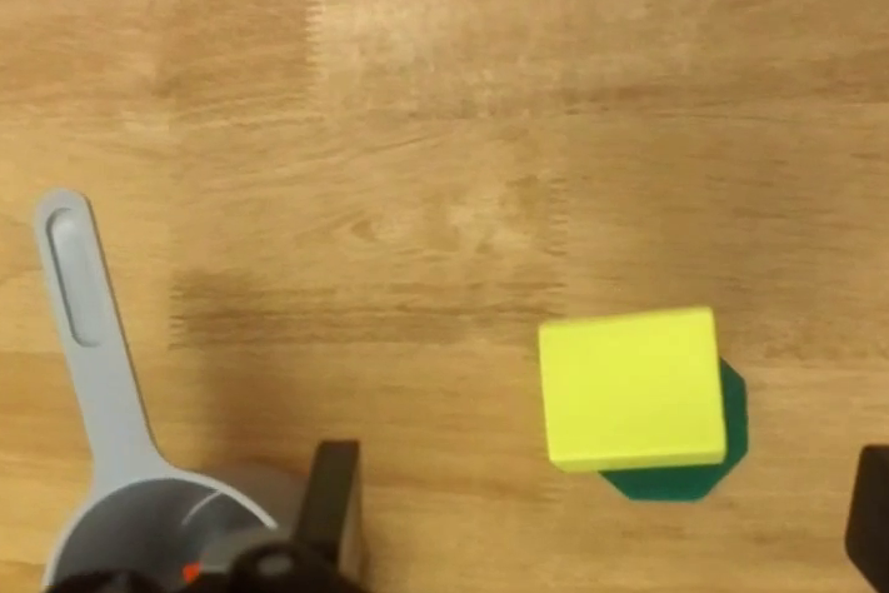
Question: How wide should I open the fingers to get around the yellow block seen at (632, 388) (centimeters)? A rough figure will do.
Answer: 3

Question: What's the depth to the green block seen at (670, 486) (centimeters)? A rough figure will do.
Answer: 20

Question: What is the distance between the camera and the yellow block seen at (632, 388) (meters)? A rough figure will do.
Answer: 0.18

